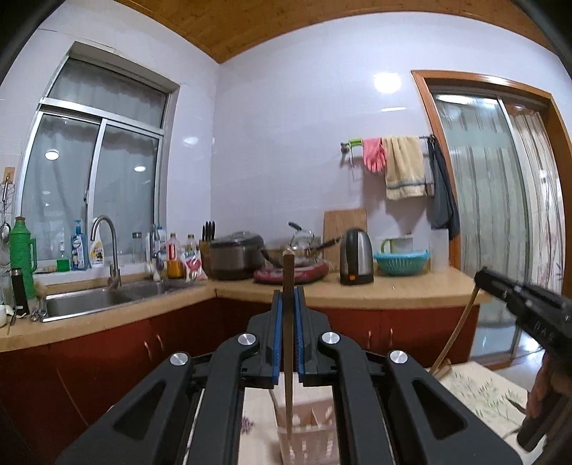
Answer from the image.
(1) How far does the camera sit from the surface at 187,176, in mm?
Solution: About 1501 millimeters from the camera.
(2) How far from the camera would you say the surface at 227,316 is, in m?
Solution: Estimated at 0.957 meters.
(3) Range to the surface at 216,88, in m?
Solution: It's about 1.723 meters away.
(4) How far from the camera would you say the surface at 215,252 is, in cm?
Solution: I'd say 111.3 centimeters.
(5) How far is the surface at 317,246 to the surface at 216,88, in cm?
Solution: Just about 192.6 centimeters.
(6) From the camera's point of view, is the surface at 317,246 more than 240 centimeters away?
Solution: No
